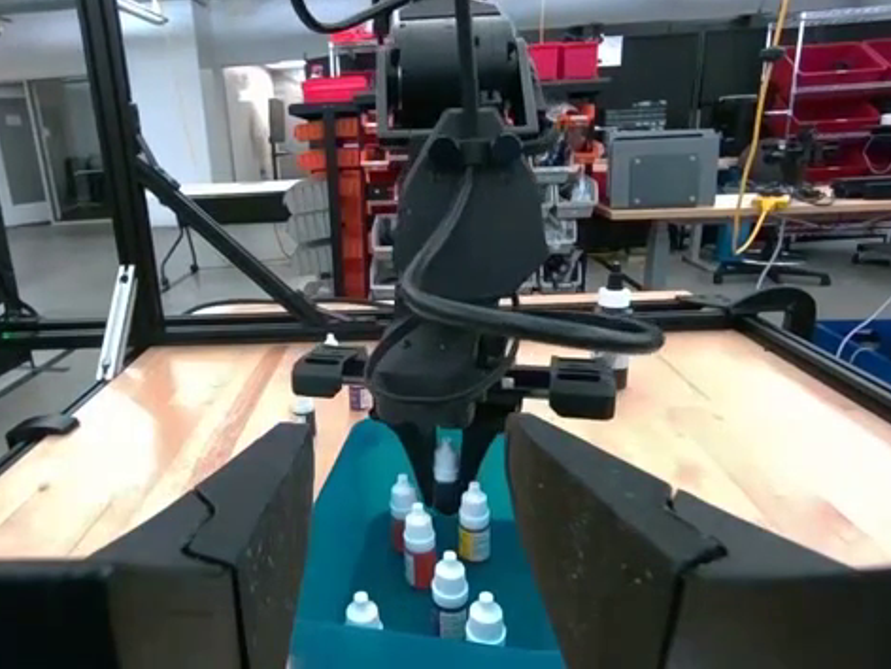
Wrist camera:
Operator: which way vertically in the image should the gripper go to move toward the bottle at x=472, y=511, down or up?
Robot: down
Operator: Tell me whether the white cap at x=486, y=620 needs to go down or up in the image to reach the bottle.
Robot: up
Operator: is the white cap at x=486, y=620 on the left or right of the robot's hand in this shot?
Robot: right
